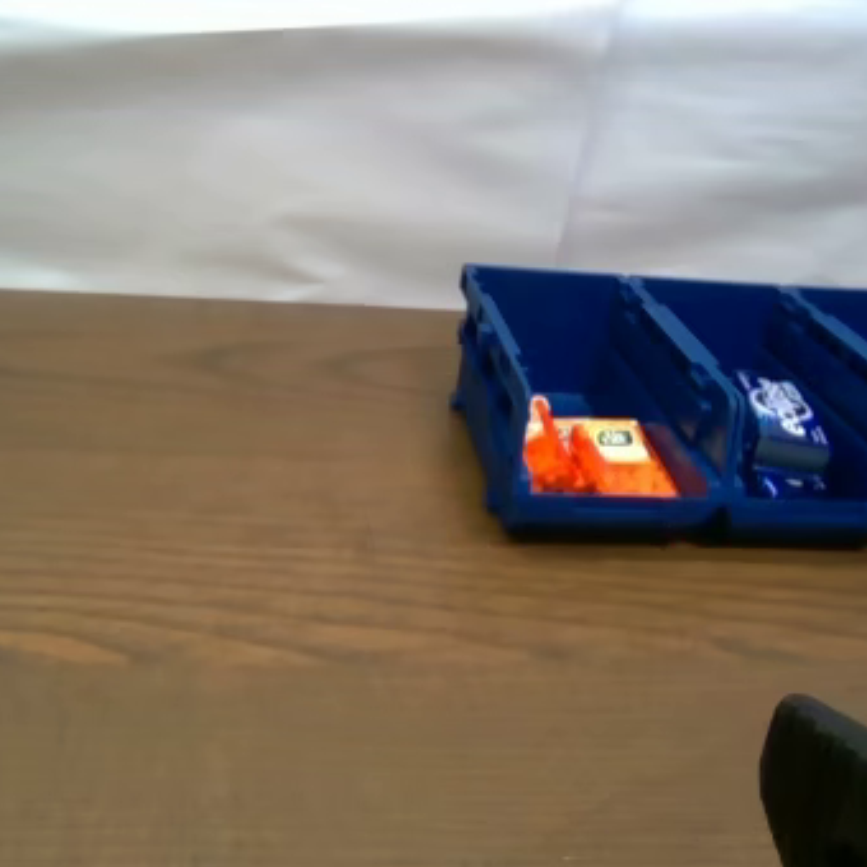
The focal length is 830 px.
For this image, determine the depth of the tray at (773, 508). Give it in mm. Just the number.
382
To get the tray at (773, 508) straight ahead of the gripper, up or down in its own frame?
down
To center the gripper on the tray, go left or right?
right
